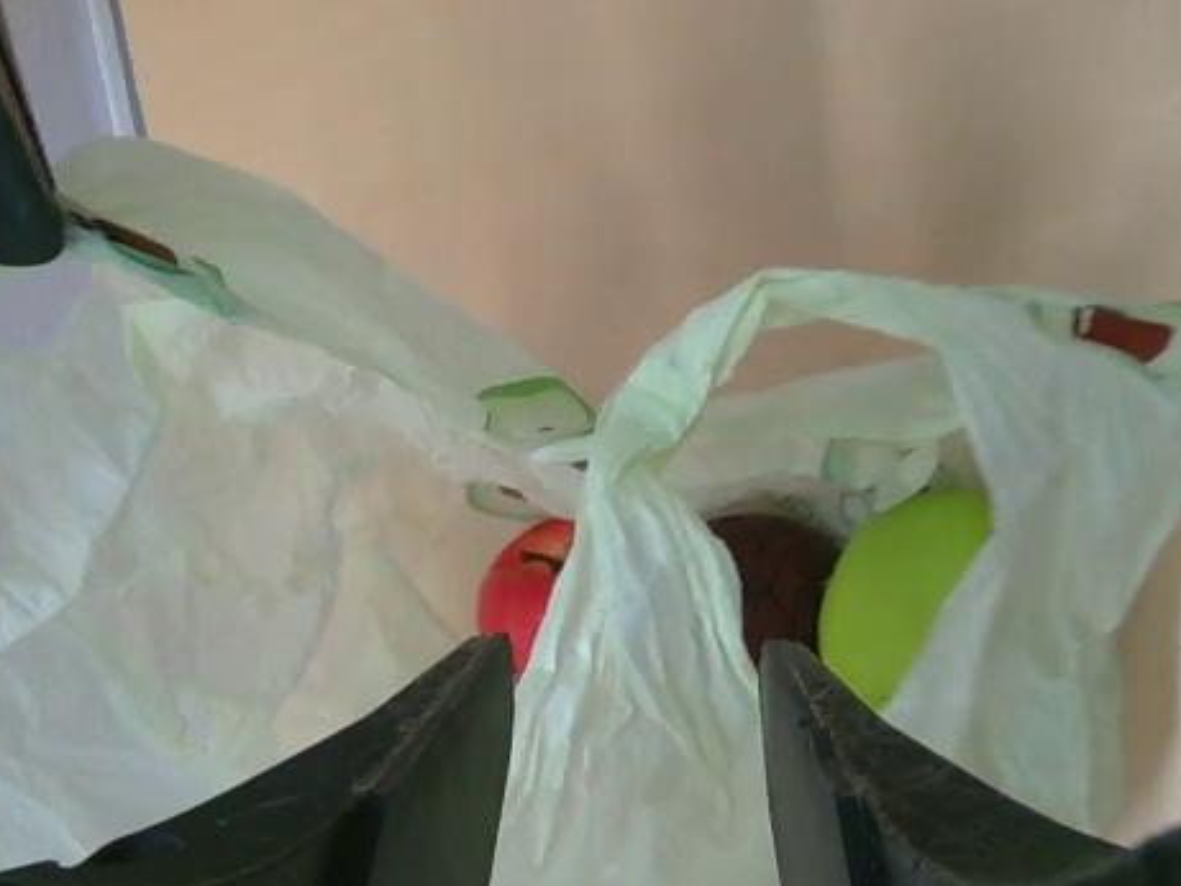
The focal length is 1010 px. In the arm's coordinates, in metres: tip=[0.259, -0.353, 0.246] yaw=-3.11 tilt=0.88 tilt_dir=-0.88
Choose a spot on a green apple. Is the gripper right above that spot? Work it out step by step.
Green apple: pixel (908, 556)
Going straight down, the gripper lands at: (1063, 468)
Offset right in the image ≈ -0.036 m
Offset up in the image ≈ -0.027 m
Image right, in the arm's axes = (cos(yaw), sin(yaw)) = (cos(-3.11), sin(-3.11)) = (-1.000, -0.032)
Image up, in the arm's axes = (-sin(yaw), cos(yaw)) = (0.032, -1.000)
Move = offset right × image right + offset up × image up = -0.036 × (-1.000, -0.032) + (-0.027) × (0.032, -1.000) = (0.035, 0.028) m
New position = tip + move = (0.259, -0.353) + (0.035, 0.028) = (0.294, -0.325) m
Distance to move = √(0.035² + 0.028²) = 0.045 m
Lined up (within 0.02 m)? 0.045 ≥ 0.02, so no
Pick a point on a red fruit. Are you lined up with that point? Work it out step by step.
Red fruit: pixel (516, 592)
Going straight down, the gripper lands at: (1063, 468)
Offset right in the image ≈ -0.174 m
Offset up in the image ≈ -0.053 m
Image right, in the arm's axes = (cos(yaw), sin(yaw)) = (cos(-3.11), sin(-3.11)) = (-1.000, -0.032)
Image up, in the arm's axes = (-sin(yaw), cos(yaw)) = (0.032, -1.000)
Move = offset right × image right + offset up × image up = -0.174 × (-1.000, -0.032) + (-0.053) × (0.032, -1.000) = (0.172, 0.059) m
New position = tip + move = (0.259, -0.353) + (0.172, 0.059) = (0.431, -0.294) m
Distance to move = √(0.172² + 0.059²) = 0.182 m
Lined up (within 0.02 m)? 0.182 ≥ 0.02, so no
